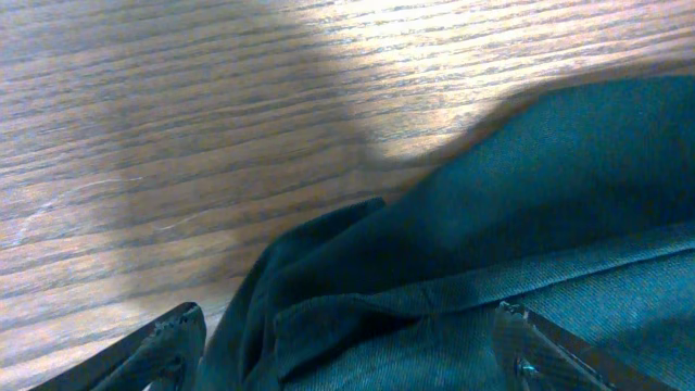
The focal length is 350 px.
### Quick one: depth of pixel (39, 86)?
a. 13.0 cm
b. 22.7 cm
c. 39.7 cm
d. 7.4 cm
a. 13.0 cm

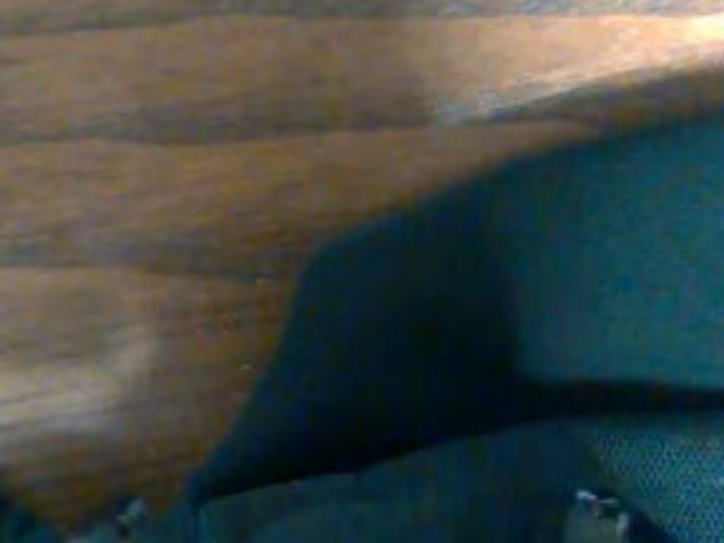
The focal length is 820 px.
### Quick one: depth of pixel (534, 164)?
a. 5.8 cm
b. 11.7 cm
b. 11.7 cm

